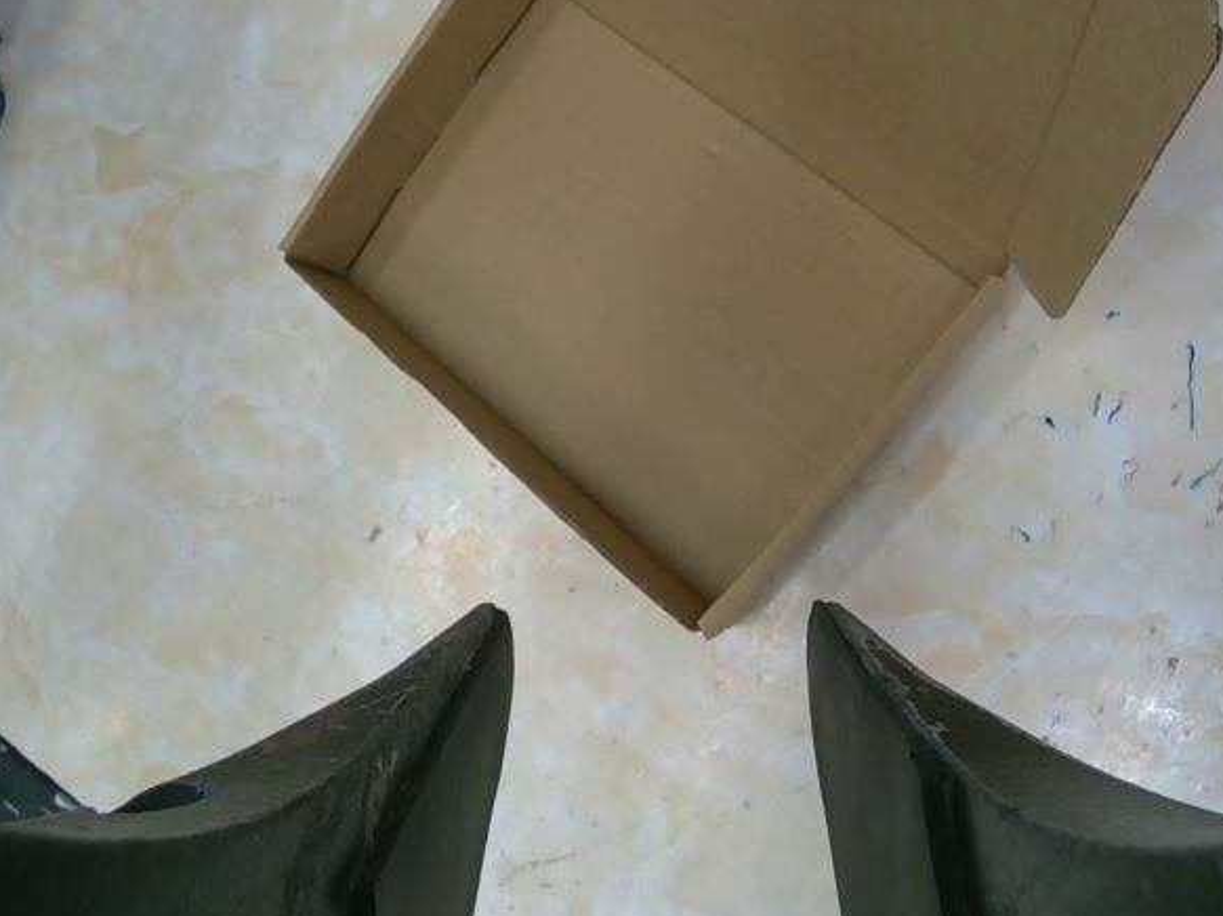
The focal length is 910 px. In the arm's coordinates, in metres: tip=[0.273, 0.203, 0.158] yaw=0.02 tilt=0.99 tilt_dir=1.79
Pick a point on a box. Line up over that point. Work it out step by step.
Box: pixel (679, 206)
Going straight down, the gripper lands at: (800, 604)
Offset right in the picture: about -0.038 m
Offset up in the picture: about 0.132 m
Picture right, in the arm's axes = (cos(yaw), sin(yaw)) = (cos(0.02), sin(0.02)) = (1.000, 0.020)
Picture up, in the arm's axes = (-sin(yaw), cos(yaw)) = (-0.020, 1.000)
Move = offset right * picture right + offset up * picture up = -0.038 * (1.000, 0.020) + 0.132 * (-0.020, 1.000) = (-0.041, 0.131) m
Goal = tip + move = (0.273, 0.203) + (-0.041, 0.131) = (0.232, 0.334) m
Distance to move = sqrt((-0.041)^2 + 0.131^2) = 0.137 m
Lined up to begin with (within 0.02 m)? 0.137 >= 0.02, so no
